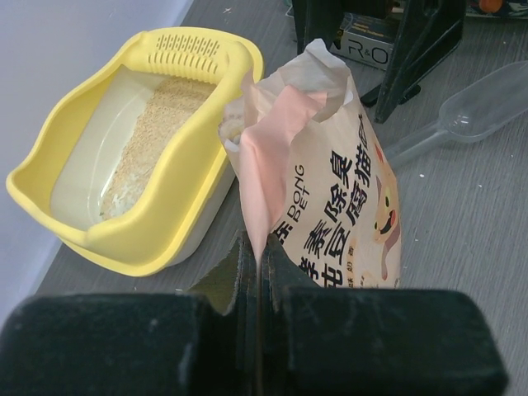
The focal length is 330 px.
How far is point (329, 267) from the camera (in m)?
0.210
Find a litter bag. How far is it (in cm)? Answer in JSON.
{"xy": [331, 190], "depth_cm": 20.5}
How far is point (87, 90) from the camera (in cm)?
48.5
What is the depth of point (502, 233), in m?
0.347
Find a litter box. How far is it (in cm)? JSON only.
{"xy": [165, 198], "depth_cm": 36.0}
